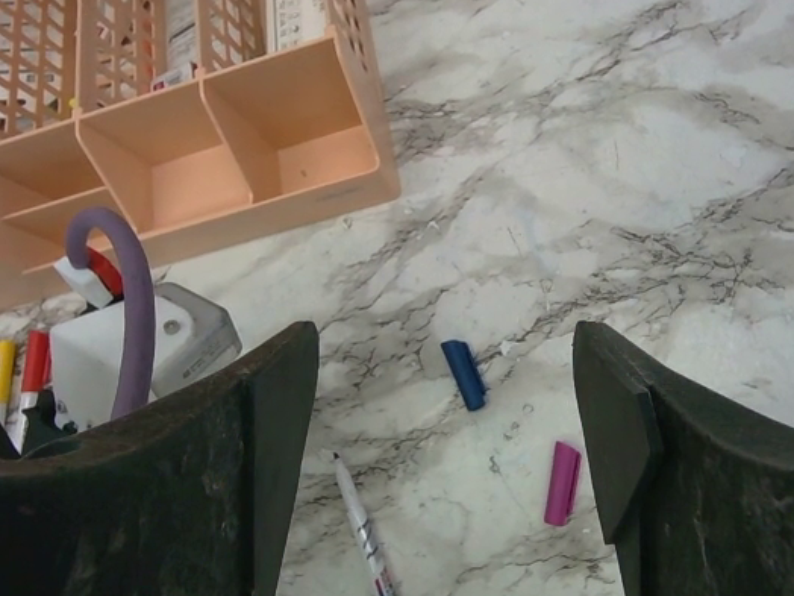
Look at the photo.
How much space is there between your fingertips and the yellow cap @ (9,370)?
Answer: Looks like 40.2cm.
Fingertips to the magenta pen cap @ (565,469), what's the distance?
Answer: The gap is 19.7cm.
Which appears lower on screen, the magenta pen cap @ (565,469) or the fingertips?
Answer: In the photo, the magenta pen cap @ (565,469) appears lower than the fingertips.
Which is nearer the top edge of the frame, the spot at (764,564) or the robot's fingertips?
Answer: The robot's fingertips are closer to the top edge than the spot at (764,564).
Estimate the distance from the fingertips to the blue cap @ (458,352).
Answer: 19.6cm, roughly.
